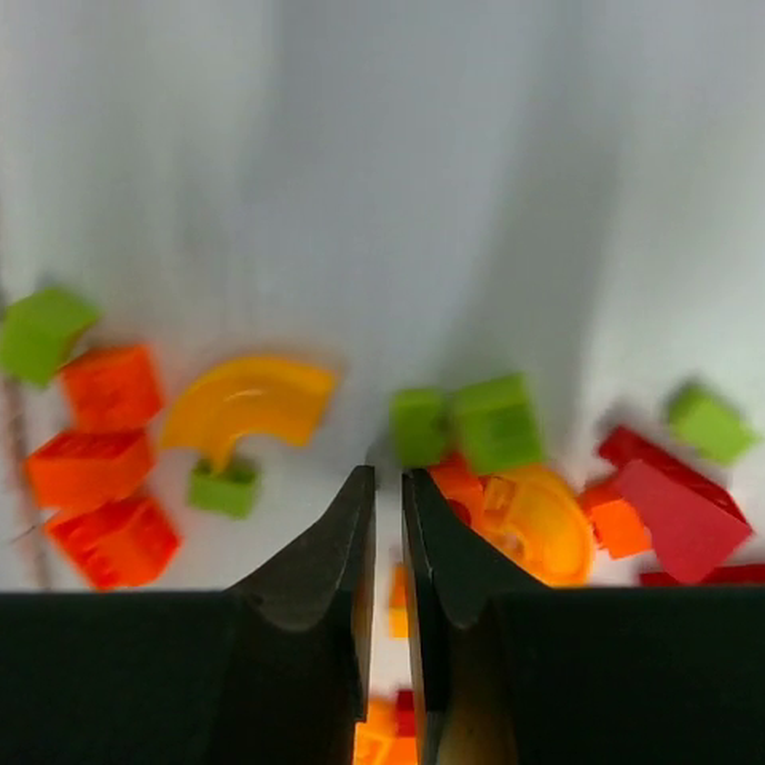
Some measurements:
(1) which side of the image does the red lego brick at (695, 534) need to move toward to line up with the gripper?
1. left
2. right
Solution: 1. left
(2) what move in the camera's directions, left/right, up/down and forward/back, gets the small green brick at (43, 325) to where the red lego brick at (695, 534) is?
1. 14 cm right, 5 cm up, 1 cm forward
2. 14 cm left, 5 cm up, 1 cm forward
3. 14 cm left, 5 cm down, 1 cm forward
4. 14 cm right, 5 cm down, 1 cm forward
Solution: 4. 14 cm right, 5 cm down, 1 cm forward
